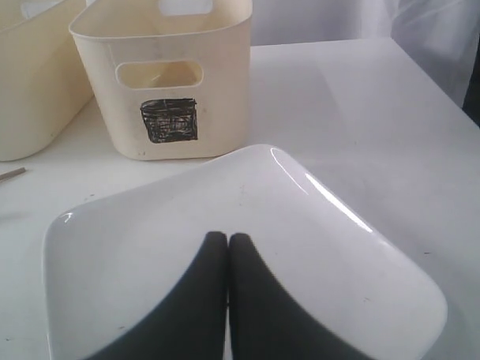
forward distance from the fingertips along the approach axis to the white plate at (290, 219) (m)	0.199
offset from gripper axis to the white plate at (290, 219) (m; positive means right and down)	0.060, 0.101
